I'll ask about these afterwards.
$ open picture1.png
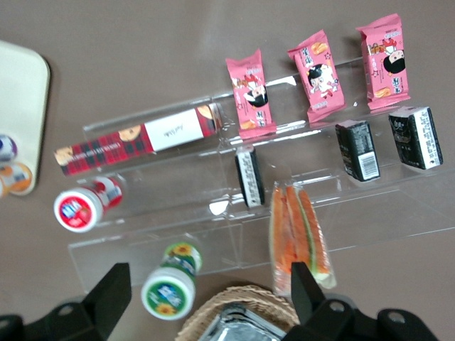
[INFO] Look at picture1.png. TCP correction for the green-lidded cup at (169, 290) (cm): left by 5.6 and down by 9.0
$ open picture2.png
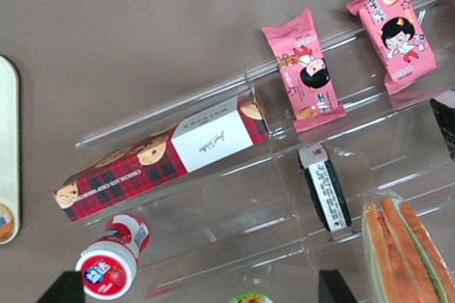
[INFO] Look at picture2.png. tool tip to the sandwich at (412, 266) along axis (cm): 15.0
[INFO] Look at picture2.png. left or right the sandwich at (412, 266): right
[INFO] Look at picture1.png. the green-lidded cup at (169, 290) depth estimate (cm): 28.9
